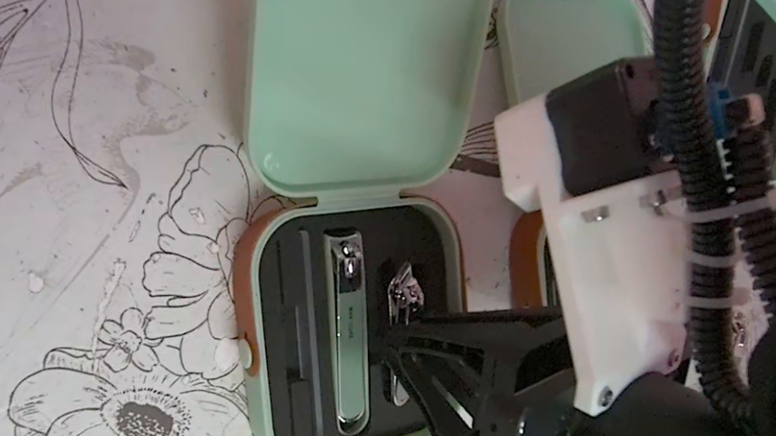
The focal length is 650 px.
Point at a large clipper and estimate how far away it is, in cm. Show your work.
Position in the image: (350, 338)
Edge pixels: (346, 234), (351, 432)
Size in pixels = √((351 - 346)² + (432 - 234)²) = 198 px
True size ≈ 8.2 cm
Distance from the camera = focal length · true size / size in pixels = 650 · 8.2 / 198 = 26.9 cm
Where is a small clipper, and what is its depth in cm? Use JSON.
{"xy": [404, 300], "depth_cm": 30.0}
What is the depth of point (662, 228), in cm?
18.9
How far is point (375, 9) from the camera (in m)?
0.250
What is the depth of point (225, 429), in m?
0.277
